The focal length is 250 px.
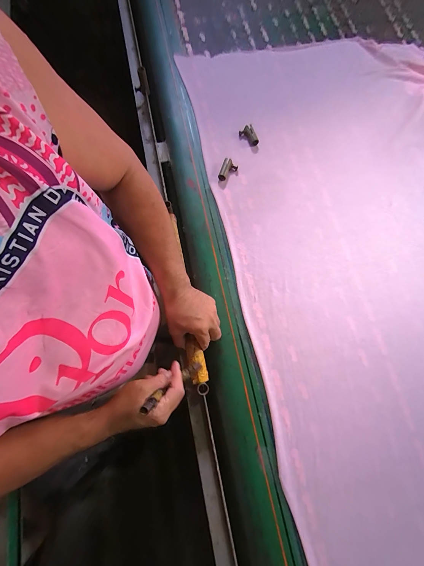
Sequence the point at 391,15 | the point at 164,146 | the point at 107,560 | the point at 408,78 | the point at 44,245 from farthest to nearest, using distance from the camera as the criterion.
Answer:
1. the point at 107,560
2. the point at 391,15
3. the point at 408,78
4. the point at 164,146
5. the point at 44,245

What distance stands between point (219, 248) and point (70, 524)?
1.529 metres

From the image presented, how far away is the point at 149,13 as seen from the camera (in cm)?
78.7

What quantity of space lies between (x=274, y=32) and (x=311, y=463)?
1.234m

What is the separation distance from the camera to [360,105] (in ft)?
2.403

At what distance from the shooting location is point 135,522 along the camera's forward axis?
3.878ft

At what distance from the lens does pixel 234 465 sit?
18.97 inches

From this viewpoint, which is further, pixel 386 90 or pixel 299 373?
pixel 386 90

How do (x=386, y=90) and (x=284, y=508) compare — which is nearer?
(x=284, y=508)

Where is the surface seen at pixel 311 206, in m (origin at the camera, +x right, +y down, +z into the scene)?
(0.259, -0.200, 0.639)

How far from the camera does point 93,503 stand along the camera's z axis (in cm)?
119.7

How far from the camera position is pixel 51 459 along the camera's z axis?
344 millimetres

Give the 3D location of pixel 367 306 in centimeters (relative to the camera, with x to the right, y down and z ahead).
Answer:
(36.4, 5.6, 57.4)

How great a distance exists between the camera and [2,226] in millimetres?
205

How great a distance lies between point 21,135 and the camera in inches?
8.17

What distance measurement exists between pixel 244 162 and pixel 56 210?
55.2 centimetres

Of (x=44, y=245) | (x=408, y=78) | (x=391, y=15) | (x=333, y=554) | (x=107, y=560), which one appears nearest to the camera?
(x=44, y=245)

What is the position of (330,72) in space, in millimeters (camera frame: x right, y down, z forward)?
(357, -632, 736)

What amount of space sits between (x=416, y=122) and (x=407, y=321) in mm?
591

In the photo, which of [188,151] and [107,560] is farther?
[107,560]

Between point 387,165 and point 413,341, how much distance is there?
0.473 m

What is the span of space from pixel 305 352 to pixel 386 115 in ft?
2.442

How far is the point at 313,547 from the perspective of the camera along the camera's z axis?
44.3cm
